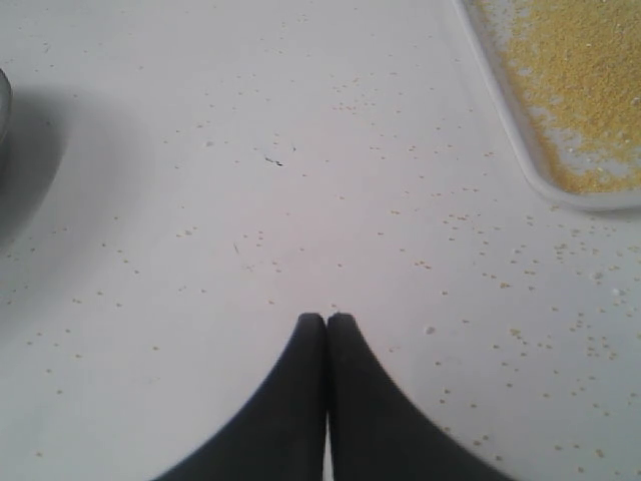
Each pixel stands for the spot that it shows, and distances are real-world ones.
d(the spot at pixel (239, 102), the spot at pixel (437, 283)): 19.7cm.
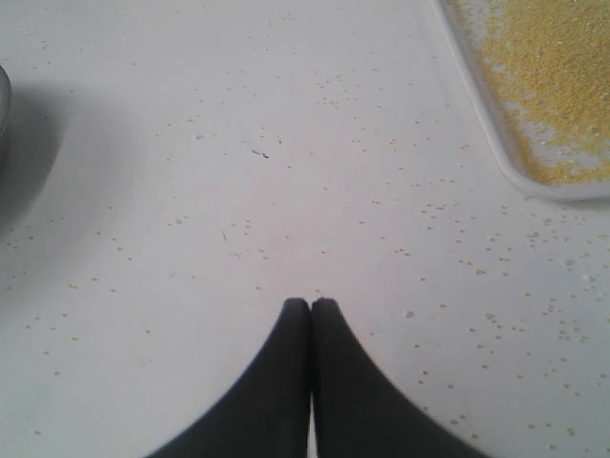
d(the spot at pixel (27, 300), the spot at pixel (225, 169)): 13.5cm.
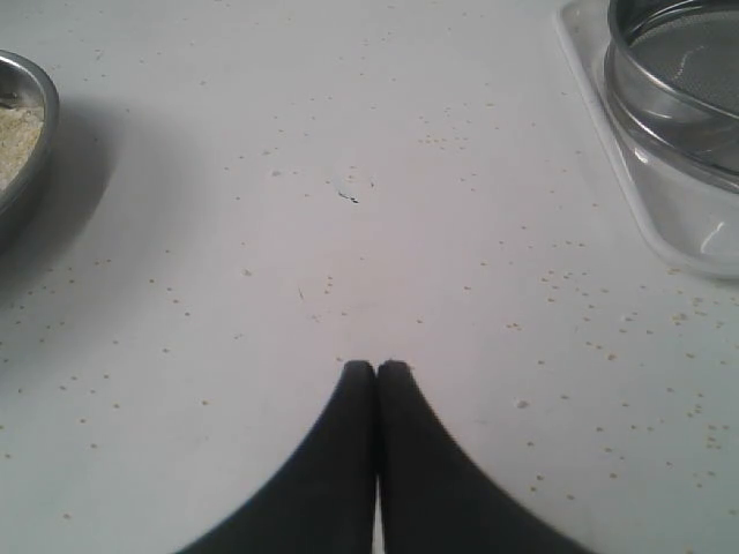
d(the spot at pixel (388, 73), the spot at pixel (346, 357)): 22.7cm.
